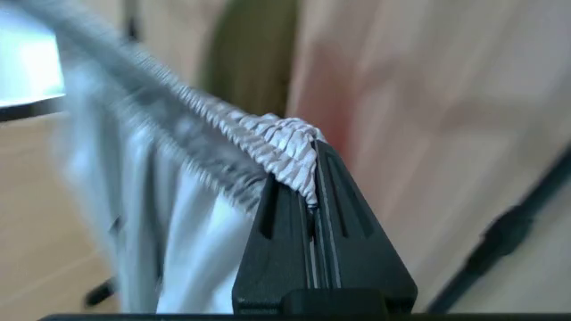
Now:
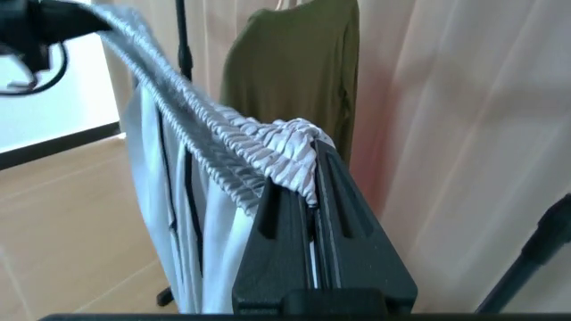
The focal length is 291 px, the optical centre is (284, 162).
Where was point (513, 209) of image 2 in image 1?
[457, 218]
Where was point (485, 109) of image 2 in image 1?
[440, 118]
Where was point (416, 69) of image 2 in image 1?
[377, 72]
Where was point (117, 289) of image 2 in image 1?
[37, 287]
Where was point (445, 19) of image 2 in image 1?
[409, 22]
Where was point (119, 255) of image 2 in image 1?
[44, 248]
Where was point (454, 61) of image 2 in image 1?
[414, 66]
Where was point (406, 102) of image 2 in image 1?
[365, 105]
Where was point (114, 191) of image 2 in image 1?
[47, 176]
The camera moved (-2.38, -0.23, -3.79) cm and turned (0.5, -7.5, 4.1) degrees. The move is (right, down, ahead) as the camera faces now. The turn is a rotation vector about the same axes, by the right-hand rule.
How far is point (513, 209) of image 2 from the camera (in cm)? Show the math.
Same point in image 1: (457, 218)
Lens distortion: small
Corrected for the turn = (457, 218) rotated by (-0.5, 7.5, -4.1) degrees = (518, 211)
Disparity in x = 518 - 513 = 5 px, too small to triangulate
Estimated depth ≈ 60.3 cm
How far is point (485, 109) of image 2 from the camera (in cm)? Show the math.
Same point in image 1: (440, 118)
Lens distortion: small
Corrected for the turn = (440, 118) rotated by (-0.5, 7.5, -4.1) degrees = (489, 104)
Disparity in y = 104 - 109 = -5 px, too small to triangulate
Estimated depth ≈ 55.7 cm
